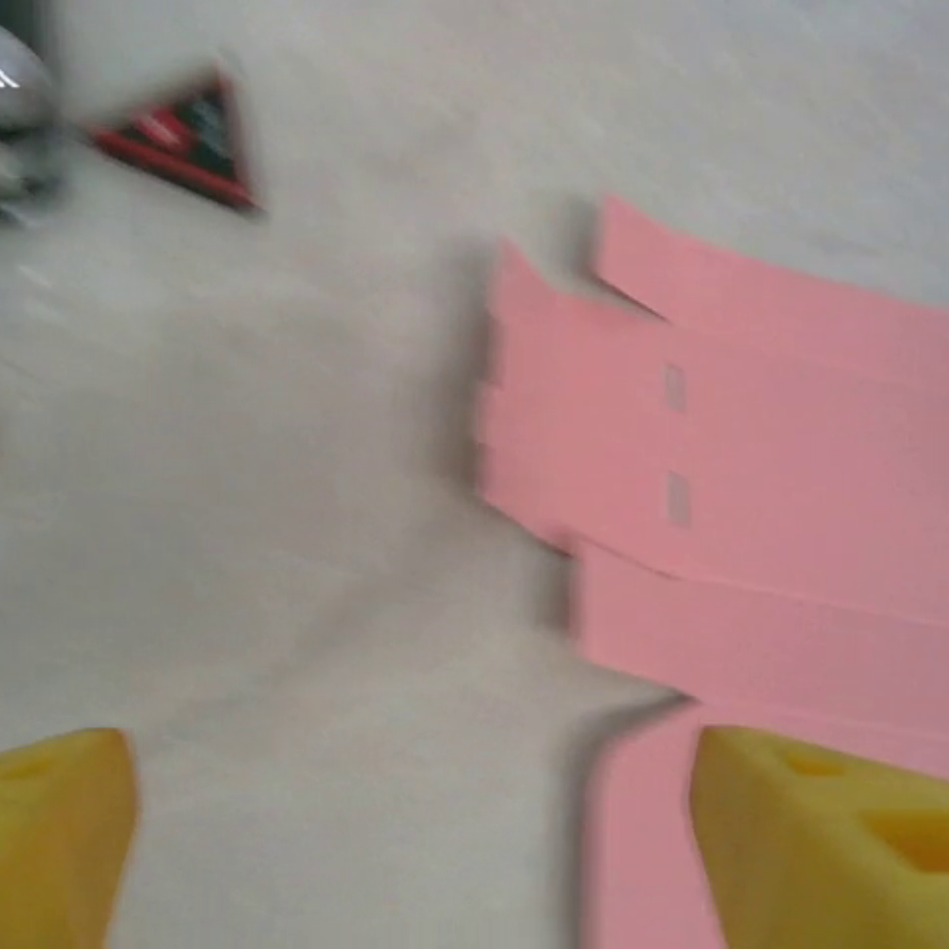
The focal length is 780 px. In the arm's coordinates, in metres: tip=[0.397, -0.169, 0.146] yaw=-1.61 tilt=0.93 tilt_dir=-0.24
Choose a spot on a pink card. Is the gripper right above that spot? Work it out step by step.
Pink card: at (645, 890)
Where the gripper would land: (282, 811)
Offset right in the image ~ 0.102 m
Offset up in the image ~ -0.020 m
Image right, in the arm's axes = (cos(yaw), sin(yaw)) = (cos(-1.61), sin(-1.61)) = (-0.039, -0.999)
Image up, in the arm's axes = (-sin(yaw), cos(yaw)) = (0.999, -0.039)
Move = offset right * image right + offset up * image up = 0.102 * (-0.039, -0.999) + (-0.020) * (0.999, -0.039) = (-0.024, -0.101) m
Target = tip + move = (0.397, -0.169) + (-0.024, -0.101) = (0.373, -0.270) m
Distance to move = sqrt((-0.024)**2 + (-0.101)**2) = 0.104 m
Lined up (within 0.02 m)? 0.104 >= 0.02, so no
